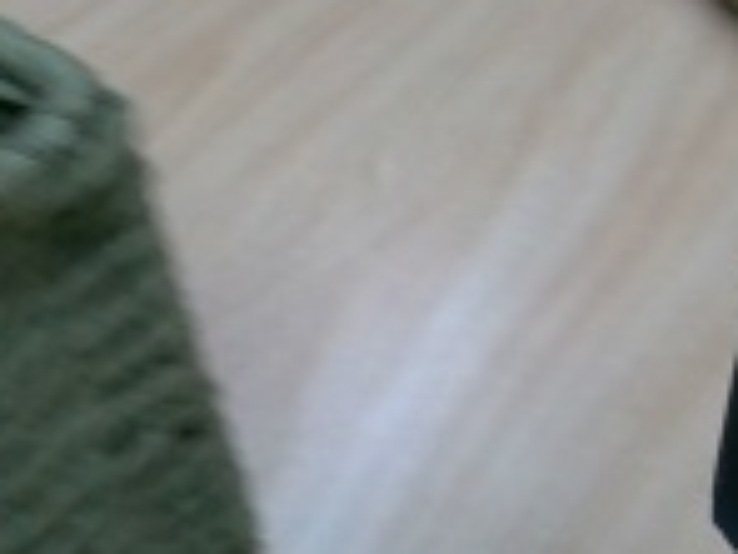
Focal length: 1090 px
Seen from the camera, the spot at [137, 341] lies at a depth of 162 mm.
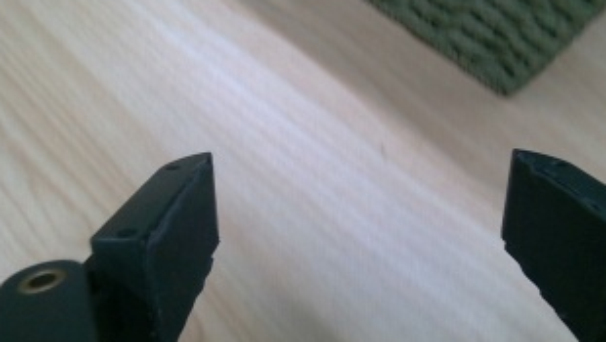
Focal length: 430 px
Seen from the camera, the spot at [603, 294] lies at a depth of 68 mm.
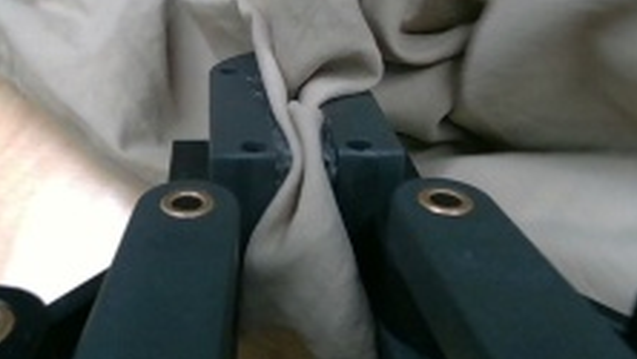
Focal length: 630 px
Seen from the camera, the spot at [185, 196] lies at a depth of 79 mm.
